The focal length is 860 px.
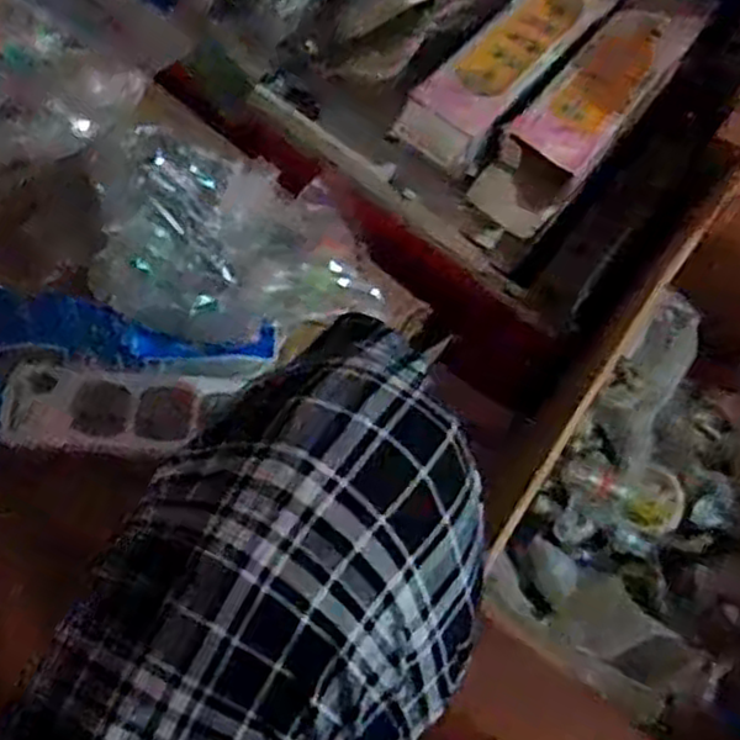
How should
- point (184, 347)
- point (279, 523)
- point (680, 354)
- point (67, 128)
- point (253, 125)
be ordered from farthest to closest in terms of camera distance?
point (680, 354) > point (253, 125) > point (184, 347) > point (67, 128) > point (279, 523)

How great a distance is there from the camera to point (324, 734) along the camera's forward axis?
0.347 m

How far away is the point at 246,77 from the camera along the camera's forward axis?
0.616 meters

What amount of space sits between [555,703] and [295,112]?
504 millimetres

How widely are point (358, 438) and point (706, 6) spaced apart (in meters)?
0.515

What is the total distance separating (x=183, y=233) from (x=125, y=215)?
38 mm

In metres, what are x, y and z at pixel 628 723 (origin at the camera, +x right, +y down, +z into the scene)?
(0.198, 0.271, 0.676)

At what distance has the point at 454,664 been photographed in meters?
0.375

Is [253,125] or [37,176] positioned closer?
[37,176]

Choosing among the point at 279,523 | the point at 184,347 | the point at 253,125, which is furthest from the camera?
the point at 253,125

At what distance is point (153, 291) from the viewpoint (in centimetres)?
53.7

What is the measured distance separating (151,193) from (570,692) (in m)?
0.500

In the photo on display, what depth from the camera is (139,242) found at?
52.0 cm

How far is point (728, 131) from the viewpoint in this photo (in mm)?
660

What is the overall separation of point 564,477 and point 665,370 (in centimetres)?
12.4

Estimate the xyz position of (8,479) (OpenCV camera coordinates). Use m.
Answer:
(-0.227, 0.068, 0.527)

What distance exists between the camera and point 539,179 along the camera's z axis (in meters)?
0.595

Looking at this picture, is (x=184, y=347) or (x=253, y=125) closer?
(x=184, y=347)

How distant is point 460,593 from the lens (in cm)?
36.3

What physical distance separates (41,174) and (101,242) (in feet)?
0.181

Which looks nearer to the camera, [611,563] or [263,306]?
[263,306]

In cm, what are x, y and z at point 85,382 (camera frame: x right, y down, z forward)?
(-18.1, 0.8, 53.8)

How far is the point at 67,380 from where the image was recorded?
1.745 feet
